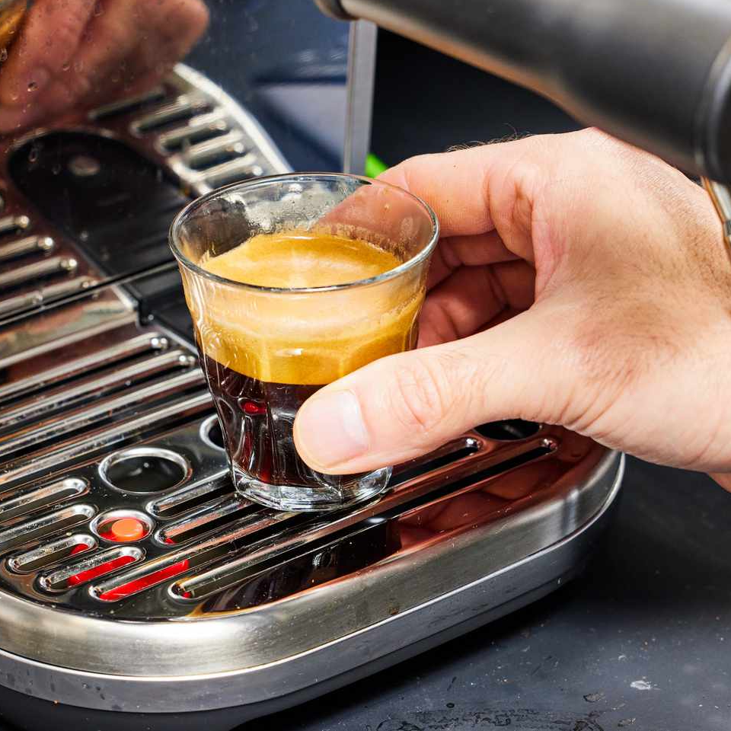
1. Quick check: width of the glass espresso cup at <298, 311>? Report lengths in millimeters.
56
